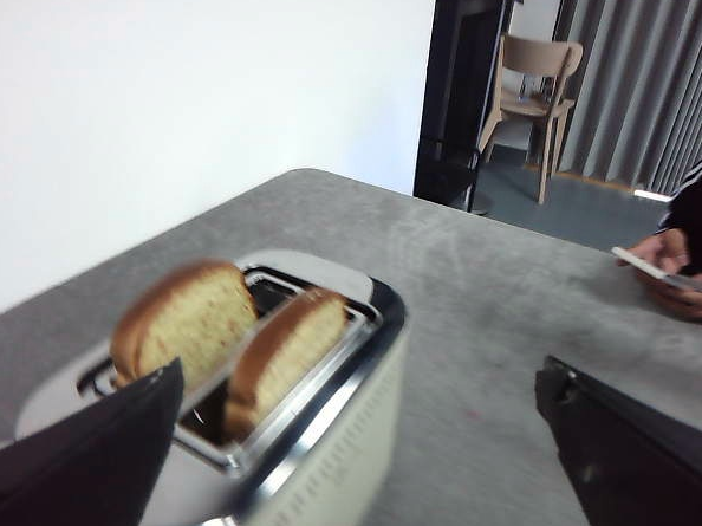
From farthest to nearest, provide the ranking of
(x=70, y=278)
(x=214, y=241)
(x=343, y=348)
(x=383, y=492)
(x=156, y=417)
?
1. (x=214, y=241)
2. (x=70, y=278)
3. (x=383, y=492)
4. (x=343, y=348)
5. (x=156, y=417)

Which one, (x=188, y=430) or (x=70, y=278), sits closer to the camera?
(x=188, y=430)

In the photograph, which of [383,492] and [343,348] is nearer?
[343,348]

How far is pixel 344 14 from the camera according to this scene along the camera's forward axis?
43.17 inches

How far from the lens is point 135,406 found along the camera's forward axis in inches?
4.18

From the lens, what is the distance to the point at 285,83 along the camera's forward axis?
1001 millimetres

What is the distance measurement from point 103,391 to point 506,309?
53.8 centimetres

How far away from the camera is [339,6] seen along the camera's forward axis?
1069 millimetres

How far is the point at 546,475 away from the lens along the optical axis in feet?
1.626

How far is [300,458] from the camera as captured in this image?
0.947ft

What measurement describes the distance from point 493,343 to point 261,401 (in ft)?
1.400

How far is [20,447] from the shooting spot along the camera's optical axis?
8.9 centimetres

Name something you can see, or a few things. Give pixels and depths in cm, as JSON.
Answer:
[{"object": "toaster", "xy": [330, 480], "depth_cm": 33.8}]

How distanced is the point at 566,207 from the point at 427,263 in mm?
2513

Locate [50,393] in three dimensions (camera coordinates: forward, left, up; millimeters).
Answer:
(316, 174, -76)

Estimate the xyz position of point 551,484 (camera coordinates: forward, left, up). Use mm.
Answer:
(488, -183, -203)

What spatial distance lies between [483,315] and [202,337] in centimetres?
44.9

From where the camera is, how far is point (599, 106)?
10.409ft
